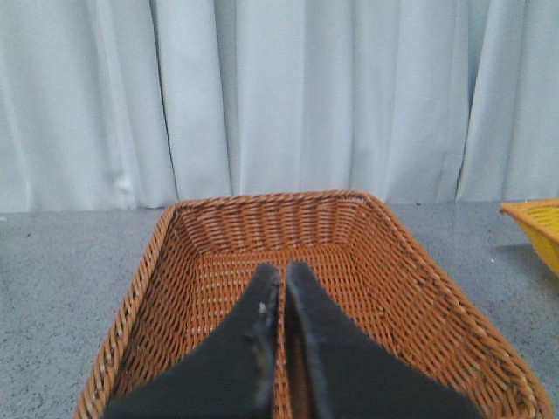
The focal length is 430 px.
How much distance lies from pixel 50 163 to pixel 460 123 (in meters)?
0.589

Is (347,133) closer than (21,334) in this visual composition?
No

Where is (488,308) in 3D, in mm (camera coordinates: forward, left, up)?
(409, -196, -110)

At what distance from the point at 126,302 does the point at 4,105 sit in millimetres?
435

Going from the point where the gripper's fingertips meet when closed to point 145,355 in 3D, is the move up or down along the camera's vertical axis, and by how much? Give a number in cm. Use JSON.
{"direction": "down", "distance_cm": 7.6}

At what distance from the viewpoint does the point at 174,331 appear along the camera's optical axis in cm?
34.3

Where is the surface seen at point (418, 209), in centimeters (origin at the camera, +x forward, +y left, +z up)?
(64.2, -20.6, -2.5)

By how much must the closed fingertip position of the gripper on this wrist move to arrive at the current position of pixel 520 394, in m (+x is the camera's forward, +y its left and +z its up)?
(0.113, -0.127, -0.074)

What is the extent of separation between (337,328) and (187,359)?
2.7 centimetres

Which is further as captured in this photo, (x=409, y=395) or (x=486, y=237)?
(x=486, y=237)

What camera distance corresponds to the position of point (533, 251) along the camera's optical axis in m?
0.517

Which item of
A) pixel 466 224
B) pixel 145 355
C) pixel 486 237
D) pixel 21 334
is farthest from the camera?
pixel 466 224

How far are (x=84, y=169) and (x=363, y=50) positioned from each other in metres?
0.437

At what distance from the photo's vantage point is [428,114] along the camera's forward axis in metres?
0.599

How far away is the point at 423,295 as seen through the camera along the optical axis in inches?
13.29

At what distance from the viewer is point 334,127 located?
24.61 inches

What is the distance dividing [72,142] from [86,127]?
0.031 m

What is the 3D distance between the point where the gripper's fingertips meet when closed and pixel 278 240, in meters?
0.383

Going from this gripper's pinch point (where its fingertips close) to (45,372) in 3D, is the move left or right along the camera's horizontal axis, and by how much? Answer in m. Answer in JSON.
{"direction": "left", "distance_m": 0.180}

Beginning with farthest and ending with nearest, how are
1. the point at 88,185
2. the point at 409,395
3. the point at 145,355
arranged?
the point at 88,185 > the point at 145,355 > the point at 409,395

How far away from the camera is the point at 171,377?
60 millimetres

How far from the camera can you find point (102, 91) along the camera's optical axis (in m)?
0.584

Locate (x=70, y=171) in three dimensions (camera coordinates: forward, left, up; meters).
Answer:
(0.626, 0.303, 0.030)

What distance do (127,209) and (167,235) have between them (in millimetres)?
256

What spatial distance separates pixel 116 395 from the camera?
0.240 m

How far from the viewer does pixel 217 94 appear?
0.588m

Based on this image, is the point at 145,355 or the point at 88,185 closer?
the point at 145,355
